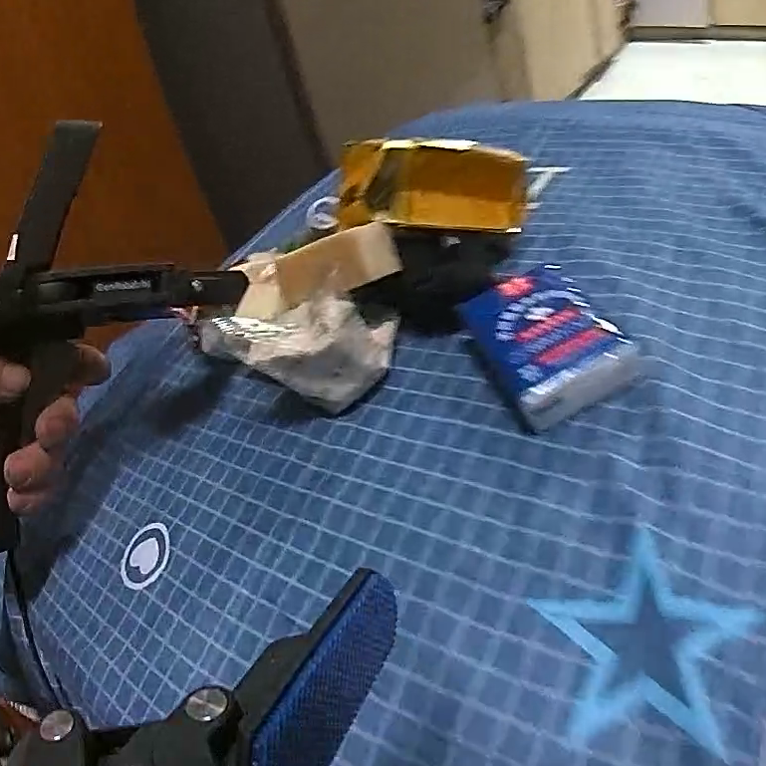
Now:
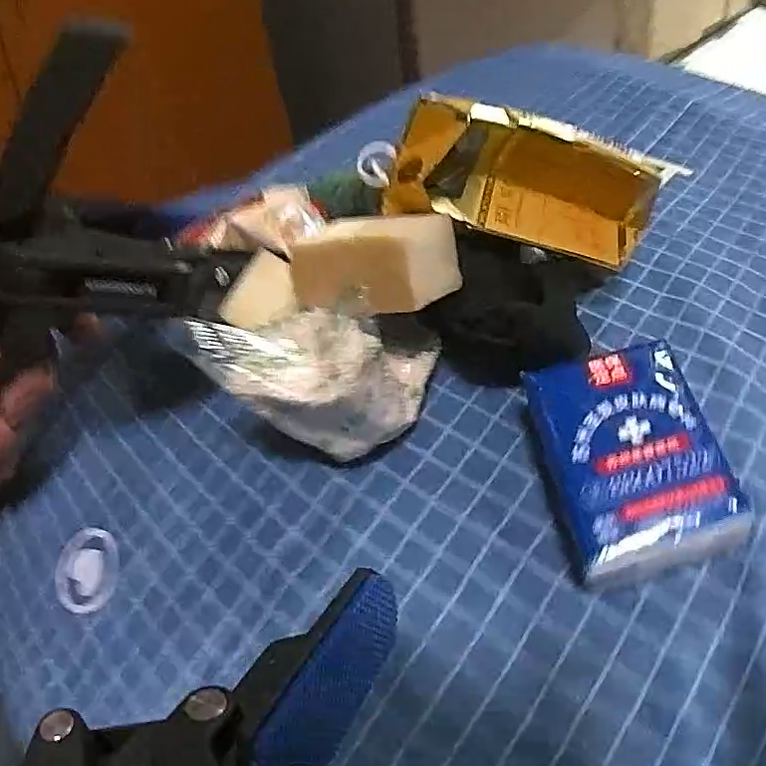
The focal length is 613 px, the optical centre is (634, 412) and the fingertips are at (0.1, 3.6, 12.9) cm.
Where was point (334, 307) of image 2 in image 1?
[314, 293]
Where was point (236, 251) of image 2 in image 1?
[233, 277]
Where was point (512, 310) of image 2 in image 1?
[443, 272]
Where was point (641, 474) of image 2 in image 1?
[549, 336]
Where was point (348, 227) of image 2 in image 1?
[312, 244]
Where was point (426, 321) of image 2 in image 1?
[385, 301]
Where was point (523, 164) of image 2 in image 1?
[431, 175]
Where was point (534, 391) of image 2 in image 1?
[467, 317]
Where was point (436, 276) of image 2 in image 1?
[383, 257]
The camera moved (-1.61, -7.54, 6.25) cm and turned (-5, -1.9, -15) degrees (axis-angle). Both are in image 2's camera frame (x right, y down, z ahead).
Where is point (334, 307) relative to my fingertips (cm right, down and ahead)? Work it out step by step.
Same point in image 1: (314, 293)
Lens distortion: too large to triangulate
Depth ≈ 18.6 cm
Right of the camera ≈ -10.1 cm
Down from the camera ≈ -3.5 cm
Offset = (right, down, depth) - fingertips = (-10.1, -3.5, 18.6) - (0.1, 3.6, 12.9) = (-10.2, -7.1, 5.7) cm
Between the fingers? no
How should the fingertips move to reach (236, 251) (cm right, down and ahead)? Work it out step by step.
Same point in image 1: (233, 277)
Lens distortion: too large to triangulate
Depth ≈ 18.5 cm
Right of the camera ≈ -14.7 cm
Down from the camera ≈ -5.9 cm
Offset = (right, down, depth) - fingertips = (-14.7, -5.9, 18.5) - (0.1, 3.6, 12.9) = (-14.8, -9.5, 5.6) cm
Between the fingers? no
